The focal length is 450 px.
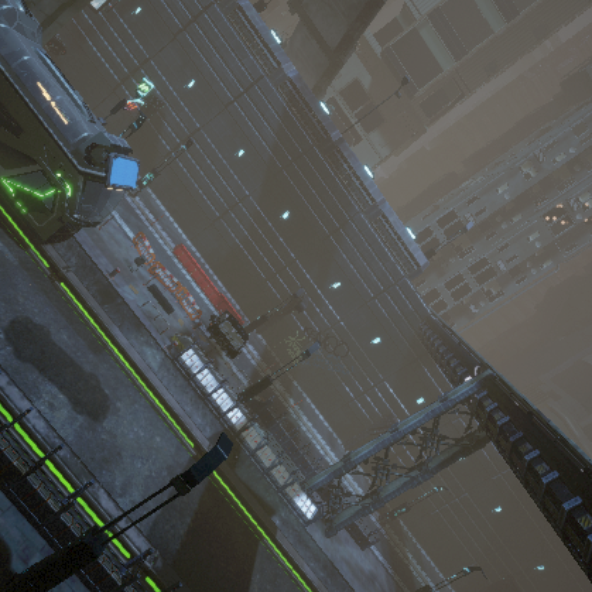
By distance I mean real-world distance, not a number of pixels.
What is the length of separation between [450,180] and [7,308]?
58090mm

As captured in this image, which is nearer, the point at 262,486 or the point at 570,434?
the point at 262,486

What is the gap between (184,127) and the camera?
33833 mm

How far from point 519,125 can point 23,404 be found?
6560cm

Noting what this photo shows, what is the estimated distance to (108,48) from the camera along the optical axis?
33.2 meters

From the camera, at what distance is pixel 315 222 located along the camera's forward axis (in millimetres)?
34307

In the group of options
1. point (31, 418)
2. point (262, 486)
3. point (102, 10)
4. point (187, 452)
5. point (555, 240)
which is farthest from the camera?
point (555, 240)

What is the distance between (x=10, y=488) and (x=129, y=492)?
5.56m

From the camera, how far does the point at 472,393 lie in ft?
72.0

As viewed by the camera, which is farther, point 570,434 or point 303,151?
point 570,434

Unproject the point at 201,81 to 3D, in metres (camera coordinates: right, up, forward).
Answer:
(-6.94, 15.73, 33.33)

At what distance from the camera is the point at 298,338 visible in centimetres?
3606

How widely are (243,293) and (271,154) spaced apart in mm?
10769

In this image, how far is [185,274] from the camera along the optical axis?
30160 mm

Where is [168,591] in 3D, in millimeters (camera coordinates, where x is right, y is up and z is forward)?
(-3368, -7817, 11899)

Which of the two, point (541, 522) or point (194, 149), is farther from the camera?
point (541, 522)

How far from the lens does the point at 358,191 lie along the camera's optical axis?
3410 centimetres

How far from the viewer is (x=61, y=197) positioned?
1758 cm

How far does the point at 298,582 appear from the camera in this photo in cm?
2090

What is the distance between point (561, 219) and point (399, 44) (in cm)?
2472

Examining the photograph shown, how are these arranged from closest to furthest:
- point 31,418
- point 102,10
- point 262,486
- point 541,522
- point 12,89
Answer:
point 31,418 < point 12,89 < point 262,486 < point 102,10 < point 541,522

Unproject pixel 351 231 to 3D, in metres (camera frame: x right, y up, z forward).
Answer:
(4.16, 4.91, 34.22)

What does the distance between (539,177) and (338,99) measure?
22.8 m
